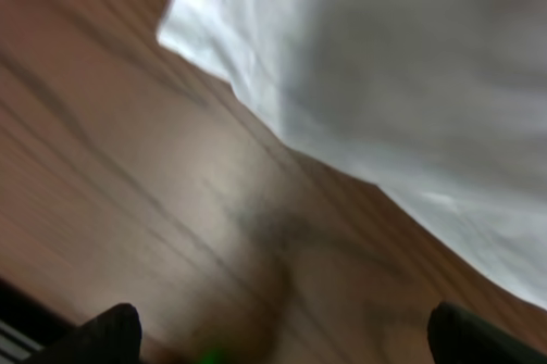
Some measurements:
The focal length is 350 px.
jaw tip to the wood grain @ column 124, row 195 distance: 152 millimetres.
